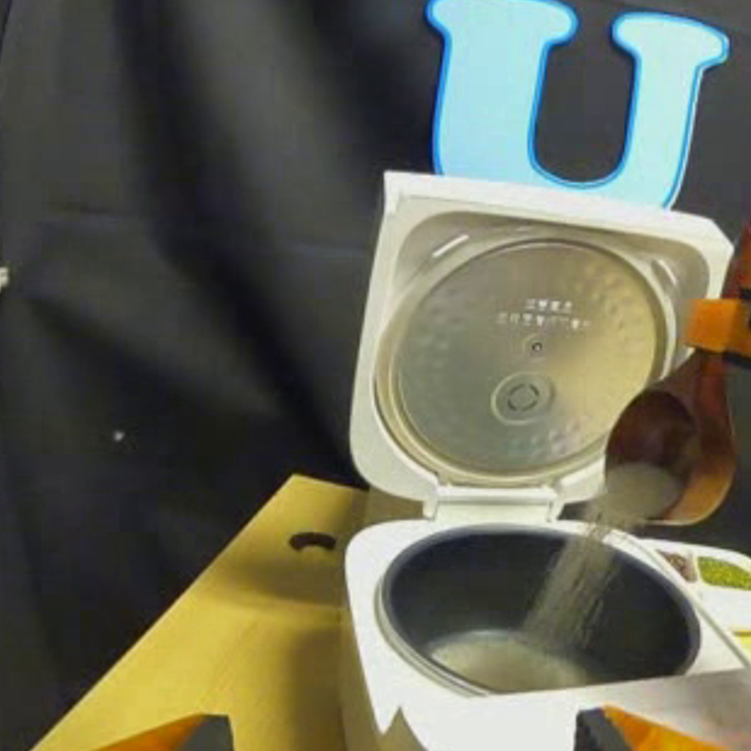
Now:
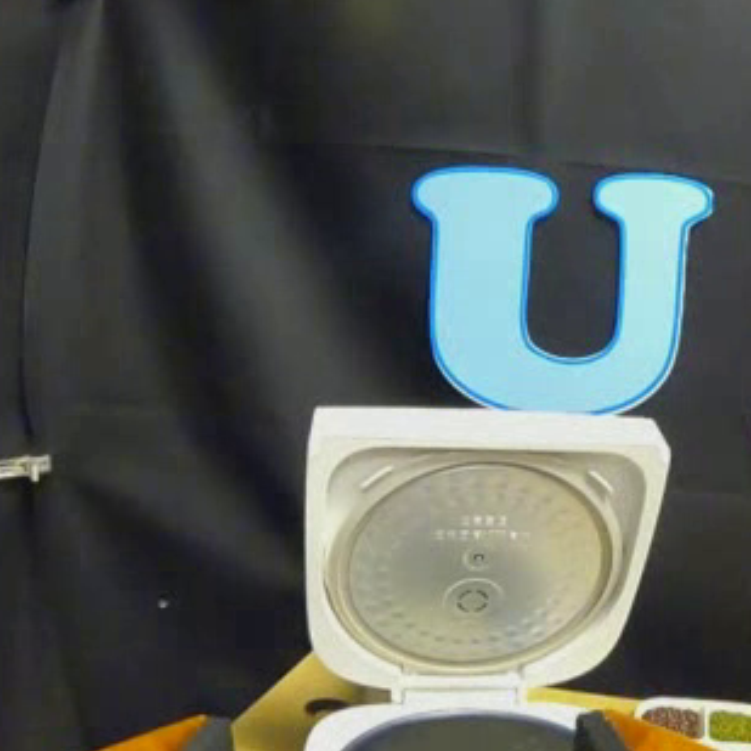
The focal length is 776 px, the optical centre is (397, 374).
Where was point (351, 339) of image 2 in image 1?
[346, 149]
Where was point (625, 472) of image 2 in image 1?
[690, 265]
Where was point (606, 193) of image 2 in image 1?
[625, 28]
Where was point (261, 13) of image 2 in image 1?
out of view
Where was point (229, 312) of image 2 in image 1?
[221, 120]
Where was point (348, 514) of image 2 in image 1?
[412, 289]
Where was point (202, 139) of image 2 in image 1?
out of view
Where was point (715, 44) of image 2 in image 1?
out of view
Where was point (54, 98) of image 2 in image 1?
out of view
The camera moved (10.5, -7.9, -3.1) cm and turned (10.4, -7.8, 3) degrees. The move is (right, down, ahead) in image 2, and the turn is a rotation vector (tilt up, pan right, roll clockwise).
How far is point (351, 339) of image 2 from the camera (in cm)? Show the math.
Match in image 1: (346, 149)
Lens distortion: too large to triangulate
Depth ≈ 90.4 cm
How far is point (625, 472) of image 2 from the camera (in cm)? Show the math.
Match in image 1: (690, 265)
Lens distortion: too large to triangulate
Depth ≈ 48.9 cm
